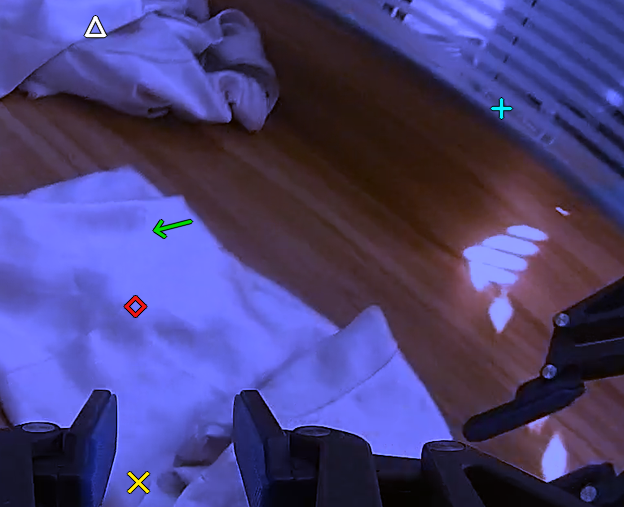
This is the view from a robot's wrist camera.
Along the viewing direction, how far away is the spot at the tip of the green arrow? The depth is 16.4 inches.
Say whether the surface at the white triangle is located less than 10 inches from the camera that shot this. no
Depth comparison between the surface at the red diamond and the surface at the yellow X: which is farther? The surface at the red diamond, I'd say.
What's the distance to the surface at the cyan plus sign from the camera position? Depth: 21.0 inches.
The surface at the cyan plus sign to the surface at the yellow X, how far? It's about 17.1 inches.
